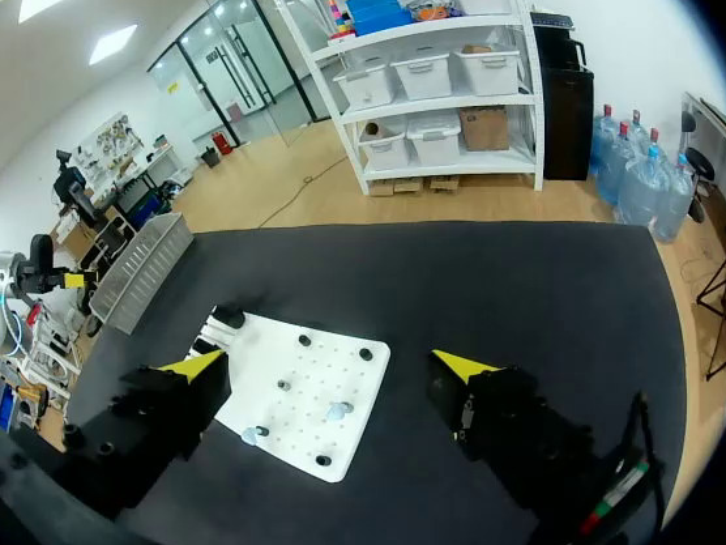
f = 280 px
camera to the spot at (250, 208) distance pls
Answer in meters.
2.27 metres.
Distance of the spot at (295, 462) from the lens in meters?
0.23 metres.
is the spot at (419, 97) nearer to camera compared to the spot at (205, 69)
Yep.
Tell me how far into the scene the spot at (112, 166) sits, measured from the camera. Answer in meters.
2.56 metres.
